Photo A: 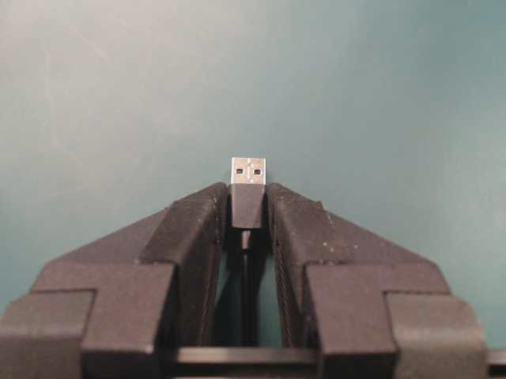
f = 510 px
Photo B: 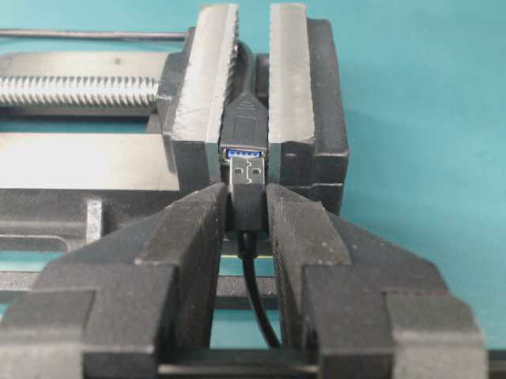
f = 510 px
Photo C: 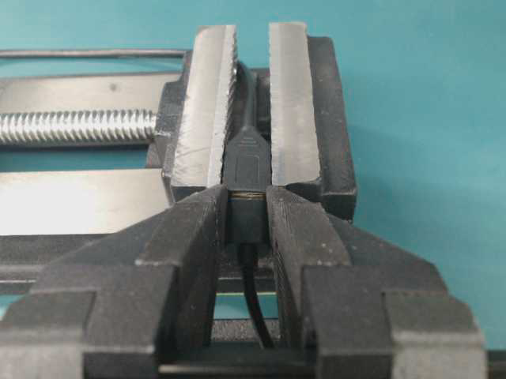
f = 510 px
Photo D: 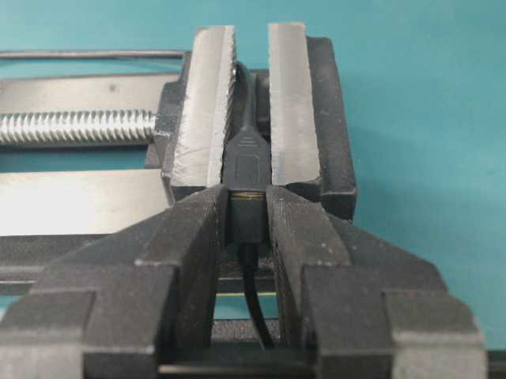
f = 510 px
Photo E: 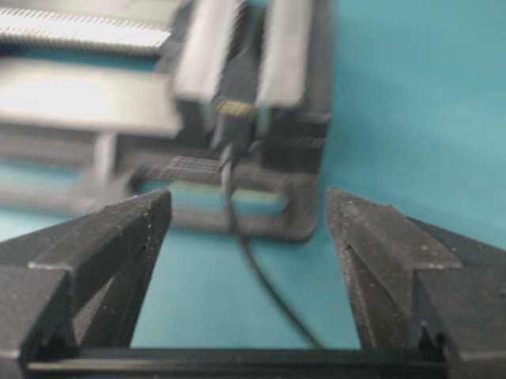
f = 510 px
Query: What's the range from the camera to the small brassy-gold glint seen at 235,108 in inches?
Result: About 8.6 in.
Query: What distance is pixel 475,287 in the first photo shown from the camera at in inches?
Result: It's about 5.7 in away.
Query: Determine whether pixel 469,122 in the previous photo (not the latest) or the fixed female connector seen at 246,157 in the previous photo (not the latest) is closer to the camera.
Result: The fixed female connector seen at 246,157 in the previous photo (not the latest) is closest.
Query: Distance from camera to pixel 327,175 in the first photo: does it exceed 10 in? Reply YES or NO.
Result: NO
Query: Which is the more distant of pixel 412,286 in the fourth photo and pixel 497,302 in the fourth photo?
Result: Pixel 497,302 in the fourth photo is the more distant one.
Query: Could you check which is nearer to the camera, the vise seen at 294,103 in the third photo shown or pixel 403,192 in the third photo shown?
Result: The closer one is the vise seen at 294,103 in the third photo shown.
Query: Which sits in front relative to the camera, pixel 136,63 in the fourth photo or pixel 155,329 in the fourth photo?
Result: Pixel 155,329 in the fourth photo, it seems.
